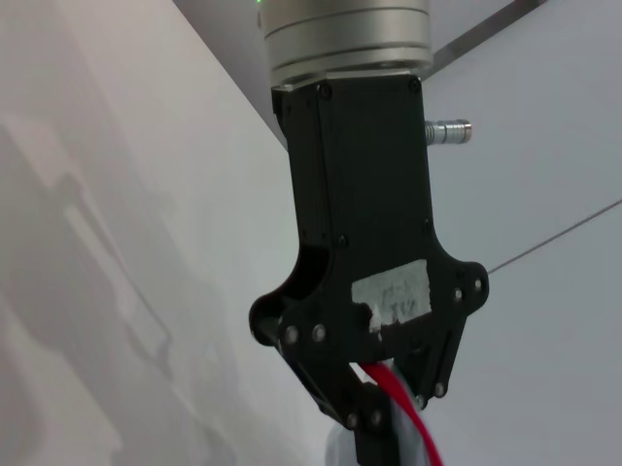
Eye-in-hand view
is the camera less than 10cm away from pixel (4, 438)
True or false?

False.

Give me the depth of pixel (535, 138).

About 66.7cm.

Distance, pixel (4, 438) to pixel (130, 319)?

About 10.0cm.

Depth estimate for pixel (130, 319), please.

About 31.4cm.

Which is closer: pixel (556, 130), pixel (338, 41)?

Pixel (338, 41).

In this image, is pixel (598, 80) over 110cm away from the camera? True or false?

False.

Find the distance between pixel (265, 189) and the camera.

About 58.9cm.

